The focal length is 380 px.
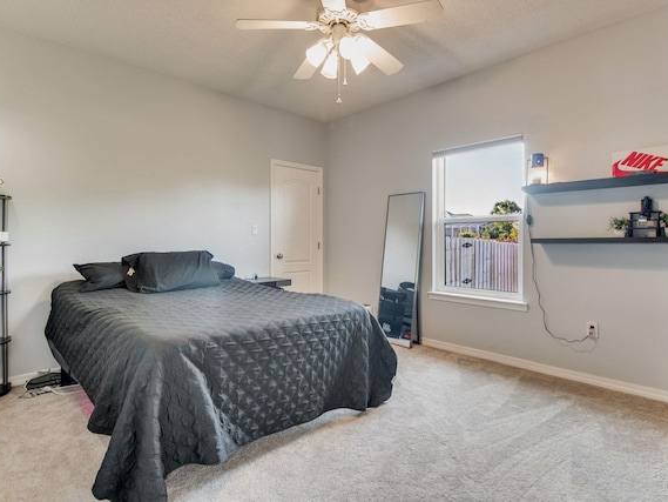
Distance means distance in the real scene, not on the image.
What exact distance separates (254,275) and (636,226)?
3.52 m

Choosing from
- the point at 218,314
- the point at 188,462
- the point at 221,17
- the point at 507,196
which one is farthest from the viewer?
the point at 507,196

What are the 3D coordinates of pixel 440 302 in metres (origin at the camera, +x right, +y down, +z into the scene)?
(1.10, 0.53, 3.86)

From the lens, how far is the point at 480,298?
353 cm

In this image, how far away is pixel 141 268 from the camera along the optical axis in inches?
121

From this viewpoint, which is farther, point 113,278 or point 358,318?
point 113,278

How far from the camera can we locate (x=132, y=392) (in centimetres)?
154

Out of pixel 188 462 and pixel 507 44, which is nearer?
pixel 188 462

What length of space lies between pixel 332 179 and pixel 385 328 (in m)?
2.08

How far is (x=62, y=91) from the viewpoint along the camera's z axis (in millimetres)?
3134

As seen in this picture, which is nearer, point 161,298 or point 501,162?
point 161,298

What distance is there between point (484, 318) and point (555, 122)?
1.78 meters

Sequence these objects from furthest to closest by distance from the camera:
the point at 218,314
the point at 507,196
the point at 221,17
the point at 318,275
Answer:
the point at 318,275 > the point at 507,196 > the point at 221,17 > the point at 218,314

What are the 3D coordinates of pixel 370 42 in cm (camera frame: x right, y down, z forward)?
(23, -131, 238)

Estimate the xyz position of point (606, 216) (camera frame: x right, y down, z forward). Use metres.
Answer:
(2.04, -0.25, 2.76)

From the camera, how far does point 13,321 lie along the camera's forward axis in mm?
2959

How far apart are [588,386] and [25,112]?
480 cm

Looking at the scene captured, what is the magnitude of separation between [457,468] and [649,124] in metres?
2.62

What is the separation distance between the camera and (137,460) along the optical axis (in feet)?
4.95

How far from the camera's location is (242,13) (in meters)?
2.63

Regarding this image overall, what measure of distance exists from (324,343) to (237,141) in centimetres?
284

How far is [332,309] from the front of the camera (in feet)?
7.67

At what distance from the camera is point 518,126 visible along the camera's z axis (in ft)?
10.6
